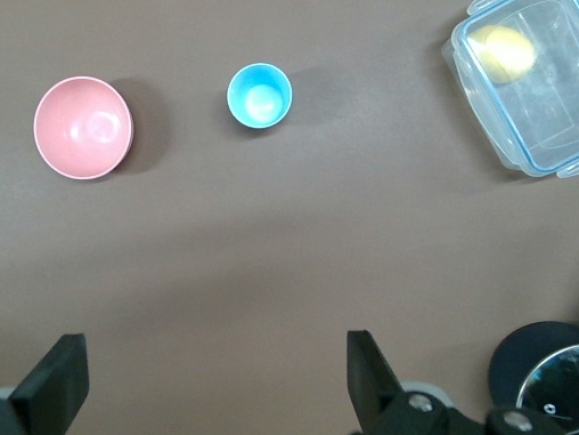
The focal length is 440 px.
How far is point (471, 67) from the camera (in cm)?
50.9
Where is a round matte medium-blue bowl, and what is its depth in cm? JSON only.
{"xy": [259, 91], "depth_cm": 59.3}
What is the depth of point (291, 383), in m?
0.612
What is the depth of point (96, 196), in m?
0.635
